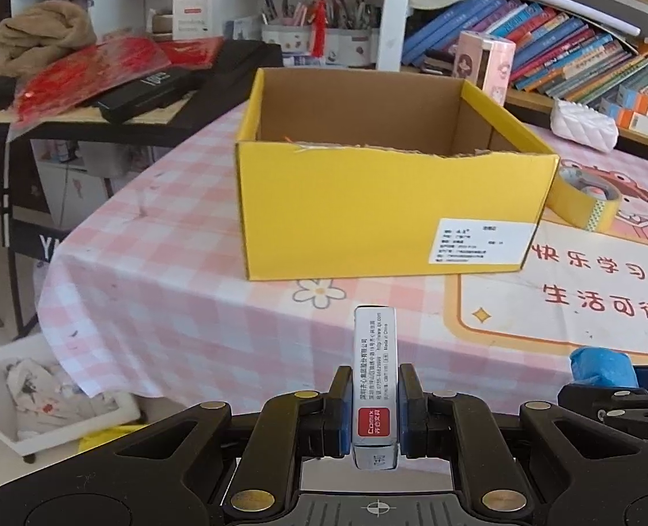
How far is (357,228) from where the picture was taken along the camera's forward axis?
1.022ft

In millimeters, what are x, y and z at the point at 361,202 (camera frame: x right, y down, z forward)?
(26, -42, 297)

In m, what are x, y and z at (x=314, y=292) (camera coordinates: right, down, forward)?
(-0.007, 0.023, 0.329)

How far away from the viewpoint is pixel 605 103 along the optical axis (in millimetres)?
677

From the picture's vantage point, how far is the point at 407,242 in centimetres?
32.3

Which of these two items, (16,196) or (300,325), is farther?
(16,196)

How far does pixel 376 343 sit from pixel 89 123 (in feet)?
2.27

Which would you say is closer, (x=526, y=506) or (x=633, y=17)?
(x=526, y=506)

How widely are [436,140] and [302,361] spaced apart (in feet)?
1.02

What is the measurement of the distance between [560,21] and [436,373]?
0.74 m

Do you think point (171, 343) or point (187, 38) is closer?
point (171, 343)

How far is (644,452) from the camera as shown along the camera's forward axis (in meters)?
0.06

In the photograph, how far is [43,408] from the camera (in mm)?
937

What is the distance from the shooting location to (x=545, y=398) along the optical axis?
0.28 metres

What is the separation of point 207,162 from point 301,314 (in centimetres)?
27.6

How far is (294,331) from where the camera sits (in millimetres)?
319

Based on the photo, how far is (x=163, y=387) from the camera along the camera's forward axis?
0.46 m

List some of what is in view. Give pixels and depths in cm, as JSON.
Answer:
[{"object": "small white carton", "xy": [375, 364], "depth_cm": 12.9}, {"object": "yellow box", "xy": [378, 215], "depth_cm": 30.5}]
